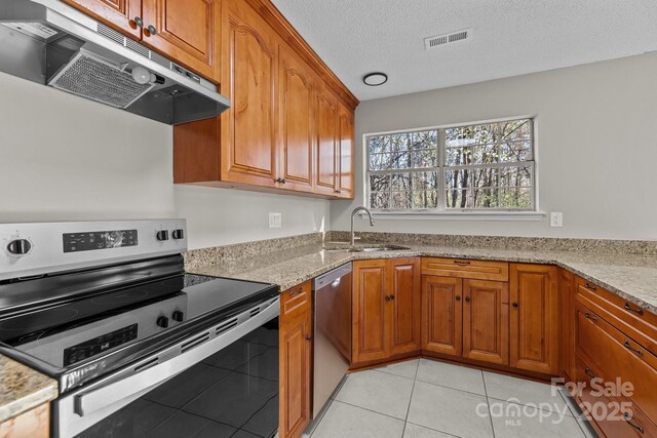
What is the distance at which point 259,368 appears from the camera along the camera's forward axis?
45.1 inches

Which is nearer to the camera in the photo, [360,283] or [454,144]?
[360,283]

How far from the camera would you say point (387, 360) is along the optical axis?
229cm

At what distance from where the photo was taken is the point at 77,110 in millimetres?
1173

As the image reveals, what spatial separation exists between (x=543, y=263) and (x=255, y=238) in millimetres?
1975

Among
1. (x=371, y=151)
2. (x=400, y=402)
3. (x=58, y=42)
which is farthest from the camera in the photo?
(x=371, y=151)

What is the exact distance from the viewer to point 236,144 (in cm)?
148

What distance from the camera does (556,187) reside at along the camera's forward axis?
249cm

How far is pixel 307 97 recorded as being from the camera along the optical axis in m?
2.18

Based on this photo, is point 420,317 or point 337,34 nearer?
point 337,34

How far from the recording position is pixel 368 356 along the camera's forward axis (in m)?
2.20

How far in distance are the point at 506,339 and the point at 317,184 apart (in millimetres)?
1753

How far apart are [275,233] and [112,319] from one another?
59.6 inches

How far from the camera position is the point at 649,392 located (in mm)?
1118

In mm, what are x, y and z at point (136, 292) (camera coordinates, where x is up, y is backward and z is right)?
(-284, -1159, -741)

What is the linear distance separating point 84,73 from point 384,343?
2.25 meters

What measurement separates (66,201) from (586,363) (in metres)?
2.59

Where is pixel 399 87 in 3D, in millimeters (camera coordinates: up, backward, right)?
(1230, -2820, 668)

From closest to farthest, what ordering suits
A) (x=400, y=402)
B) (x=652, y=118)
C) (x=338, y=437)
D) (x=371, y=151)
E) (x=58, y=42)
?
1. (x=58, y=42)
2. (x=338, y=437)
3. (x=400, y=402)
4. (x=652, y=118)
5. (x=371, y=151)

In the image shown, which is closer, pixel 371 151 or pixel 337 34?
pixel 337 34

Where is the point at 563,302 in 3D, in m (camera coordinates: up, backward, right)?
(-0.54, -1.95, 1.52)

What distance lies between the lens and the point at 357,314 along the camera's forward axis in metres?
2.16

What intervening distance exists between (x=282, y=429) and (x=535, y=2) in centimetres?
256
